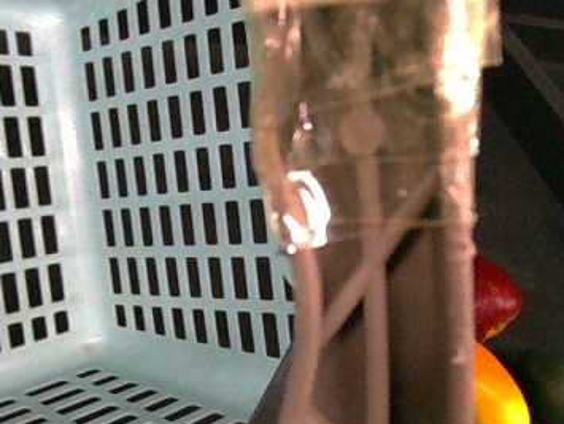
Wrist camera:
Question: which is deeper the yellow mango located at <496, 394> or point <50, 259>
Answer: yellow mango located at <496, 394>

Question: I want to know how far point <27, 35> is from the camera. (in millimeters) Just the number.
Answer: 326

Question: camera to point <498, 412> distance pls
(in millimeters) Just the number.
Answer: 520

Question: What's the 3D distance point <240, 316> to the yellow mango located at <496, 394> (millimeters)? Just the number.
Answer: 323

